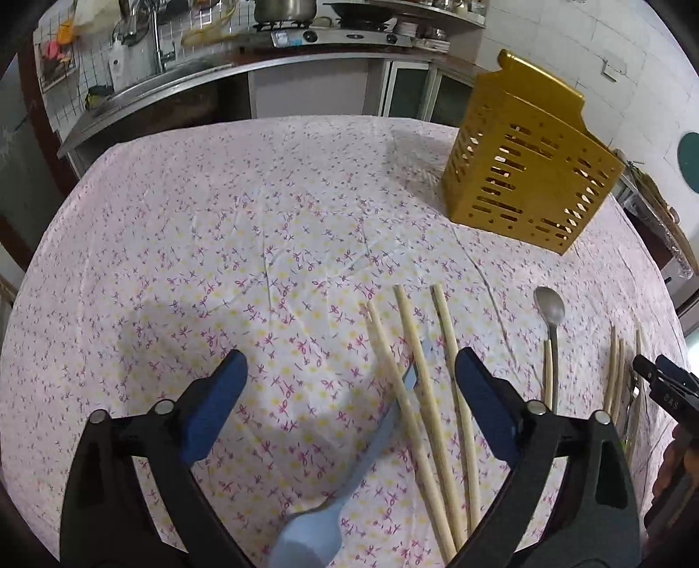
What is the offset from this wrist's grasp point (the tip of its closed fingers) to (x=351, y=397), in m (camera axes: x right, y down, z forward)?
(0.001, 0.032, 0.011)

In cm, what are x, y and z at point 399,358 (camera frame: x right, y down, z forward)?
(3.0, 4.8, 15.7)

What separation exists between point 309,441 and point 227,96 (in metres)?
1.000

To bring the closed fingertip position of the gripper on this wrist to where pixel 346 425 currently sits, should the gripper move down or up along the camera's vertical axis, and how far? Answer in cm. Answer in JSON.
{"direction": "down", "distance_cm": 4.6}

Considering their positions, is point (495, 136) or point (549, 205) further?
point (549, 205)

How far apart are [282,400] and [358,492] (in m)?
0.068

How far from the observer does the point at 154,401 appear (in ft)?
0.395

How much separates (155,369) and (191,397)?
9.6cm

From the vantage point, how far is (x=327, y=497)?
108 millimetres

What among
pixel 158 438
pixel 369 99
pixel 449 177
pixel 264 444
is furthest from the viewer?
pixel 369 99

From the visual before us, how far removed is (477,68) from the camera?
1.061 meters

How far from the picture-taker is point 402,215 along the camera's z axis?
0.748ft

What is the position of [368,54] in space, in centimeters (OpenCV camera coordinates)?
(7.5, -86.4, 77.2)

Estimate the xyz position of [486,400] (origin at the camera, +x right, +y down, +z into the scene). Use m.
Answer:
(0.048, 0.043, 0.079)

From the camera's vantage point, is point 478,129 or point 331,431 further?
point 478,129

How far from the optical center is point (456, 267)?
202mm

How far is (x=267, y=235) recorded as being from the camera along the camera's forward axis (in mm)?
198

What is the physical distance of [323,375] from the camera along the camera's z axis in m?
0.147

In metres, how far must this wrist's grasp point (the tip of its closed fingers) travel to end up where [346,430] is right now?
0.048

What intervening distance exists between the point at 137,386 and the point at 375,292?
174mm

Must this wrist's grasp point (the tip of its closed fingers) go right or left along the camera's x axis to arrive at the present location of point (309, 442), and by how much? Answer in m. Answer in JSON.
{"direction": "left", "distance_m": 0.021}

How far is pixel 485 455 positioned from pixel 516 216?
203 millimetres

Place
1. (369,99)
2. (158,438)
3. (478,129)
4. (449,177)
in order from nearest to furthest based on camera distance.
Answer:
(158,438) → (478,129) → (449,177) → (369,99)

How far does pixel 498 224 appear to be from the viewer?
22.6 centimetres

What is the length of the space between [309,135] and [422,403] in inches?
12.02

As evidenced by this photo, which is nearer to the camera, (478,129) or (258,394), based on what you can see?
(258,394)

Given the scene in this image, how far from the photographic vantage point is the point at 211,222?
7.90 inches
